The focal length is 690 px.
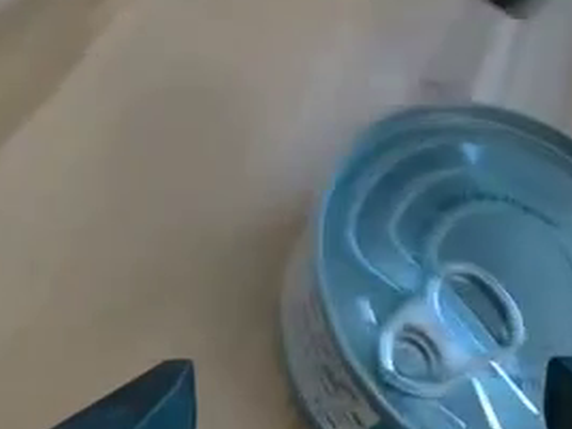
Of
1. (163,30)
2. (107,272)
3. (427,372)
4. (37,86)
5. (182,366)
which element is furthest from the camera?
(163,30)

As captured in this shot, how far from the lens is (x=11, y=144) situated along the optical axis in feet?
0.516

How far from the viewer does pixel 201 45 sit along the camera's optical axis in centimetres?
18.8

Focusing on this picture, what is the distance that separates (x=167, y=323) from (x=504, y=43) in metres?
0.145

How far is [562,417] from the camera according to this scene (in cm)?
9.6

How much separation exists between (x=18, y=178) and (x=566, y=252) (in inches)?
4.66

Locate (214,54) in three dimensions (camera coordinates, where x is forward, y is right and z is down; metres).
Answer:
(0.188, -0.019, -0.042)

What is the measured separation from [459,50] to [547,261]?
0.095 metres

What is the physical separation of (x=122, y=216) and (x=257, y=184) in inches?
1.30

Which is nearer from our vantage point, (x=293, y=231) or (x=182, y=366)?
(x=182, y=366)

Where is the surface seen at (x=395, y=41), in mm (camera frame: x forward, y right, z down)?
(210, 33, -51)

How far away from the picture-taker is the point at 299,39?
0.199 metres

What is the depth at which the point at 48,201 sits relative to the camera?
5.98 inches

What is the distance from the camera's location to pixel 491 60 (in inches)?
8.55

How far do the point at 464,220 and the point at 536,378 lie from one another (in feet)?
0.114

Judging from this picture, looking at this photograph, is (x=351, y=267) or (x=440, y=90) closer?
(x=351, y=267)

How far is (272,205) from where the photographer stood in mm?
167

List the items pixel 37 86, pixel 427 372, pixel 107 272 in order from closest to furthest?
pixel 427 372 → pixel 107 272 → pixel 37 86

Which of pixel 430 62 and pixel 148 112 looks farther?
pixel 430 62

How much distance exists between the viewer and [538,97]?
214mm

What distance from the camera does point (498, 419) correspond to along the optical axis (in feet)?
0.401

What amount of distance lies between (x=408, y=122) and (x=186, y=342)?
65 mm

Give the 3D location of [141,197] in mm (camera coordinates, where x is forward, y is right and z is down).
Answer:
(159, -32, -4)
